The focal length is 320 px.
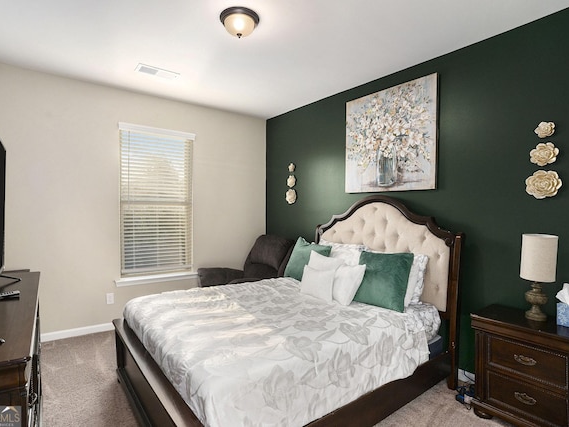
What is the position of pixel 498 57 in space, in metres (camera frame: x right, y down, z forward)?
(1.66, -1.21, 2.55)

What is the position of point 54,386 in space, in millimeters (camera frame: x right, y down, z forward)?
(-1786, 1342, 2473)

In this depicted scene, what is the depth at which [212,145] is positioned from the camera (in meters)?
4.35

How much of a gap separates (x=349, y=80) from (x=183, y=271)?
3032mm

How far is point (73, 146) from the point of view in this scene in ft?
11.1

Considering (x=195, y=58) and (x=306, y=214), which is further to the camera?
(x=306, y=214)

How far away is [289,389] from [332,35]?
96.5 inches

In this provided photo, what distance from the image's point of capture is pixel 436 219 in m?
2.93

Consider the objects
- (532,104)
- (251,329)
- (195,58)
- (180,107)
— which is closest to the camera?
(251,329)

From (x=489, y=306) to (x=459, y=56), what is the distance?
2.05m

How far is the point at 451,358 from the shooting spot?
260 centimetres

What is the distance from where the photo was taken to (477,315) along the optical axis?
226 centimetres

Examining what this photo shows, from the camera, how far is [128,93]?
3692 millimetres

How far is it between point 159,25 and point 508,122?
2713 millimetres

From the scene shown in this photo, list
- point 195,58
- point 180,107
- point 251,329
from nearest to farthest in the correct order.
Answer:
1. point 251,329
2. point 195,58
3. point 180,107

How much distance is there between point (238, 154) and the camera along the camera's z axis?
4616mm

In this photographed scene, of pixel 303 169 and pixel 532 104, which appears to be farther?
pixel 303 169

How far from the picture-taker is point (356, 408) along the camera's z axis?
186cm

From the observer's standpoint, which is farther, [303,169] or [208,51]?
[303,169]

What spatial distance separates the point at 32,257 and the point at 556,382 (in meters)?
4.33

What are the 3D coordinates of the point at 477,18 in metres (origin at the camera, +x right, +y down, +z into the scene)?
(1.36, -1.38, 2.32)

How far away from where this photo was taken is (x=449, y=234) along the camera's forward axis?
2.67m

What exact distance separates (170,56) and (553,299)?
353cm
